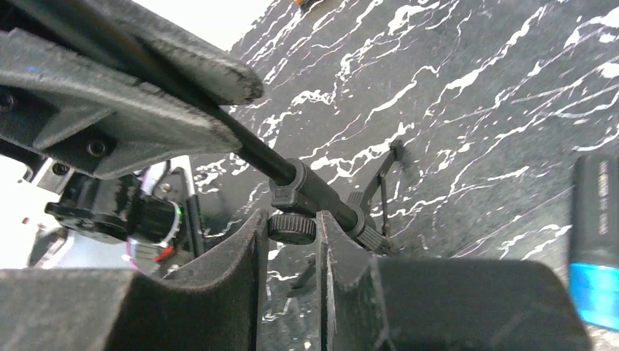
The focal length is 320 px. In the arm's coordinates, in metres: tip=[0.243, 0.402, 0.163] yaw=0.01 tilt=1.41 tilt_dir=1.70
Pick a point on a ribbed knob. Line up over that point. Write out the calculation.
Ribbed knob: at (290, 227)
Where the gripper would land: (293, 216)
Error right in the picture ≈ 0.006 m
Error up in the picture ≈ -0.010 m
Picture right, in the arm's axes = (cos(yaw), sin(yaw)) = (cos(0.01), sin(0.01)) = (1.000, 0.010)
Picture up, in the arm's axes = (-sin(yaw), cos(yaw)) = (-0.010, 1.000)
Move = error right × picture right + error up × picture up = 0.006 × (1.000, 0.010) + (-0.010) × (-0.010, 1.000) = (0.006, -0.010) m
Goal = tip + move = (0.243, 0.402) + (0.006, -0.010) = (0.249, 0.392) m
Length of the move = √(0.006² + (-0.010)²) = 0.012 m
Lined up before moving (within 0.02 m)? 0.012 < 0.02, so yes
